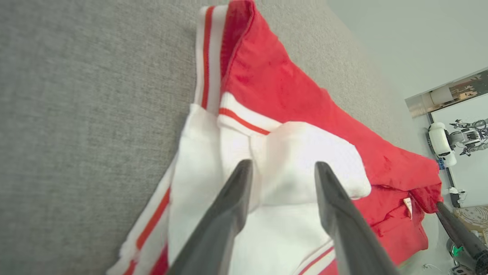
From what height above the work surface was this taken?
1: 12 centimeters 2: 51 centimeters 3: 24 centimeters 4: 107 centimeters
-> 1
